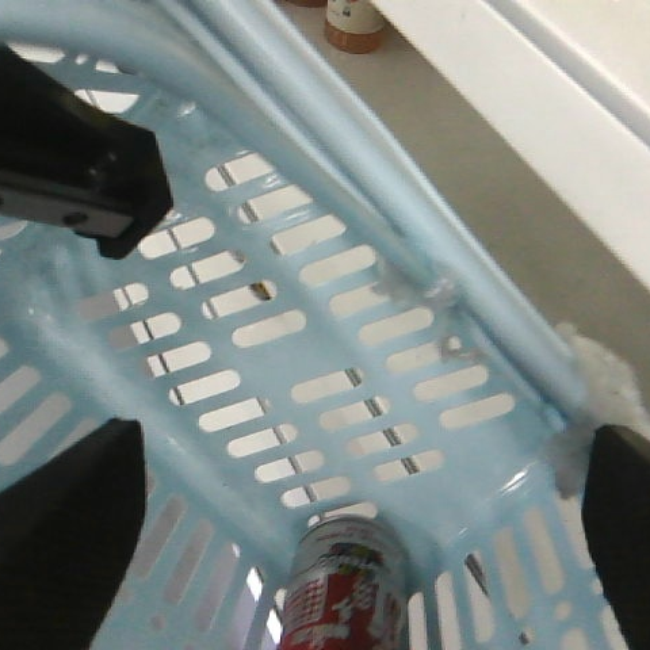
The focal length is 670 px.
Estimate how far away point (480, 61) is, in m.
0.243
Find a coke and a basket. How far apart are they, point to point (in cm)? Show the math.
Coke: pixel (339, 596), depth ≈ 29.4 cm
Basket: pixel (278, 325), depth ≈ 30.6 cm
Difference in the image plane ≈ 12.1 cm
Depth difference = 30.6 − 29.4 = 1.2 cm
Total distance = √(difference in the image plane² + depth difference²) = √(12.1² + 1.2²) = 12.2 cm
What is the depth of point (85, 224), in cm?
14.2
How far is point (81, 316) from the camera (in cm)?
30.4
